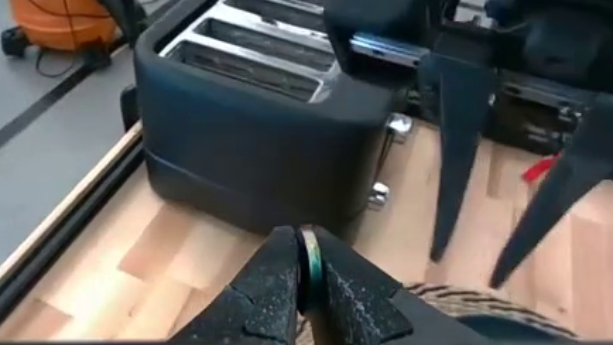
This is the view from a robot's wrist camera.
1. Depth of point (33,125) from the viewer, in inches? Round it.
Depth: 64 in.
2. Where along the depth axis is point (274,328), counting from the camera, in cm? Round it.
Roughly 6 cm.
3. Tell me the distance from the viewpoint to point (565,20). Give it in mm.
It's 176 mm away.
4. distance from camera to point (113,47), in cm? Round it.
About 197 cm from the camera.
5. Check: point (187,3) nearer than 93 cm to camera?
Yes.
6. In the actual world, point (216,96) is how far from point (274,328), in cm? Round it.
I get 30 cm.
